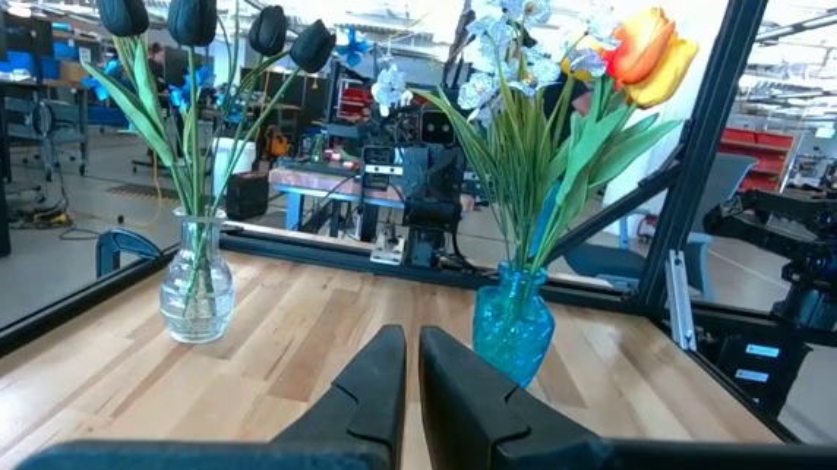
If a detector's box for the blue vase landed squarely on the near-black flower at 312,49, is the box displaced to the right or left of where it belongs? left
Were the wrist camera rolled upside down about its lens axis, would the blue vase show up to the left or right of the near-black flower at 312,49? left
